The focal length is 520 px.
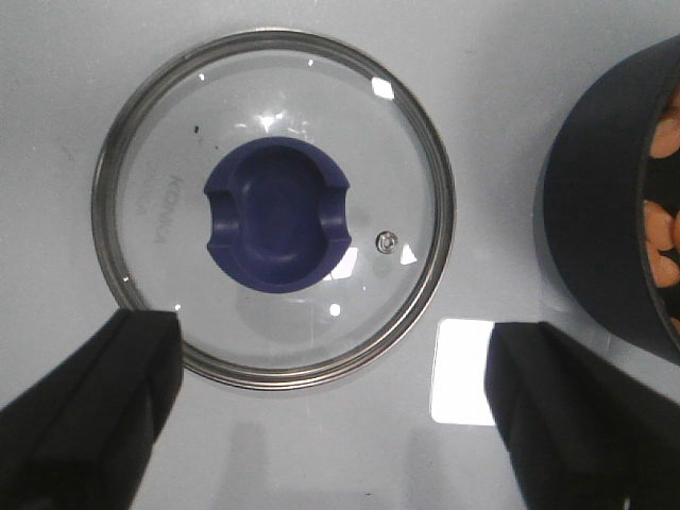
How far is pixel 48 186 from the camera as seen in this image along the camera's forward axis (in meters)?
0.25

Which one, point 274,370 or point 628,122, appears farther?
point 274,370

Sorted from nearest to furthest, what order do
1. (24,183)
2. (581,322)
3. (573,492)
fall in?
(573,492), (24,183), (581,322)

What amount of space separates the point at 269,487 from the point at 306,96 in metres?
0.20

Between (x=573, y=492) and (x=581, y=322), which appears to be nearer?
(x=573, y=492)

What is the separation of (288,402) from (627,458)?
21.3cm

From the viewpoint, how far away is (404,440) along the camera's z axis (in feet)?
0.89

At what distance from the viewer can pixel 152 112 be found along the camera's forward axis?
25.3 centimetres

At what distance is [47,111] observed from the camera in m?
0.25

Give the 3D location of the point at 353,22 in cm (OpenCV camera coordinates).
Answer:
(0.6, -10.4, 26.0)

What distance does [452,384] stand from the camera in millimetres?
273

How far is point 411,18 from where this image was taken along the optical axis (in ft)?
0.86

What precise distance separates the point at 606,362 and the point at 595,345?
21.8 cm

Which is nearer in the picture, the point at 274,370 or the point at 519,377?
the point at 519,377

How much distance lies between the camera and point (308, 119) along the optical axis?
26.0 cm

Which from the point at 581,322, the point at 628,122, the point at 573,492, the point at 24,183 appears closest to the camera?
the point at 573,492

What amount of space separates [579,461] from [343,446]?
0.21 meters

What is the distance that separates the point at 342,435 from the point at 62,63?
229 mm

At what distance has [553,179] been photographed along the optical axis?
10.00 inches

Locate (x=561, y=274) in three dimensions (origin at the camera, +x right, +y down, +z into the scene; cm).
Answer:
(10.9, 2.1, 25.9)

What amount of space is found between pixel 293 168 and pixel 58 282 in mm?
134

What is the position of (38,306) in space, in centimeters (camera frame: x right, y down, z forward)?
(-14.6, 3.6, 25.3)

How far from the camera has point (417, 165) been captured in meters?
0.26
